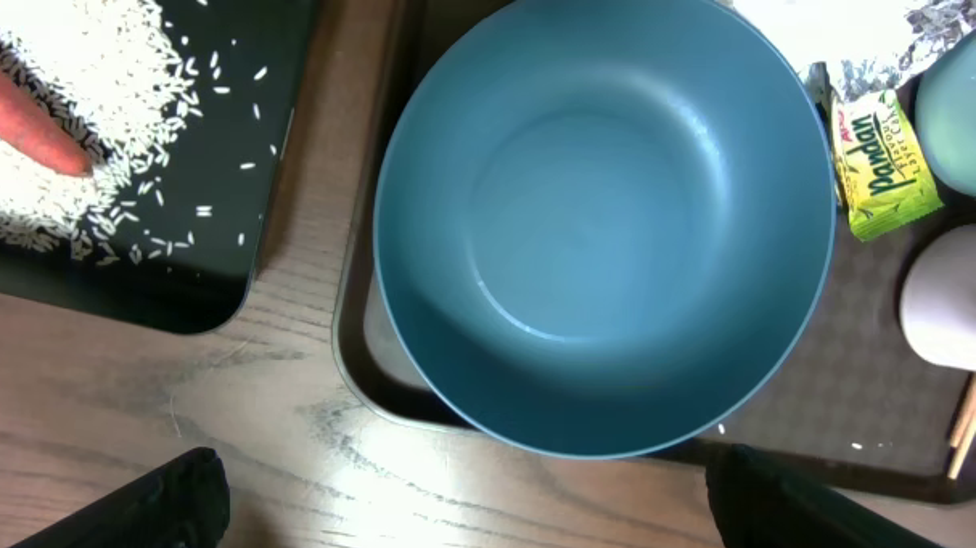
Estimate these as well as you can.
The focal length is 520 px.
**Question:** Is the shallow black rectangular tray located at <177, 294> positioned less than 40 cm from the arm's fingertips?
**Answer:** yep

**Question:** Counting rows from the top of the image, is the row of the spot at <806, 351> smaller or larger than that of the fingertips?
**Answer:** smaller

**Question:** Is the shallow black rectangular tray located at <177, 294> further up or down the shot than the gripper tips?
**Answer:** up

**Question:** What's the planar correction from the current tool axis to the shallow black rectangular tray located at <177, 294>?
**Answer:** 13.7 cm to the left, then 3.9 cm down

